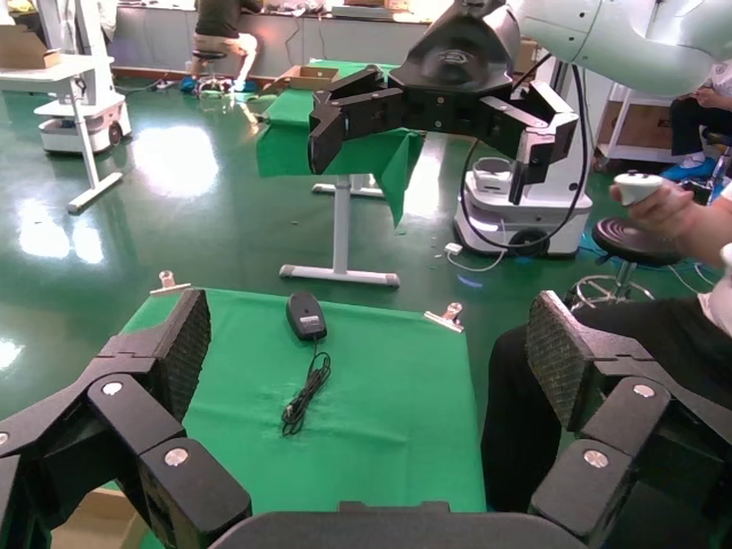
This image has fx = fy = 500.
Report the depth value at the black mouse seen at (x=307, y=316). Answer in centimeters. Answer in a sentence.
Looking through the camera, the black mouse seen at (x=307, y=316) is about 83.9cm away.
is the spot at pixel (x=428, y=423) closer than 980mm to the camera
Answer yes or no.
yes
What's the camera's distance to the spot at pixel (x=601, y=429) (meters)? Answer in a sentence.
The estimated depth of the spot at pixel (x=601, y=429) from the camera is 0.093m.
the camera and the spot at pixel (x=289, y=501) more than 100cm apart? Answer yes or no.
no
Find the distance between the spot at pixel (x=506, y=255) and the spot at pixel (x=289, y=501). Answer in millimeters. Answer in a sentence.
The spot at pixel (x=506, y=255) and the spot at pixel (x=289, y=501) are 1945mm apart.
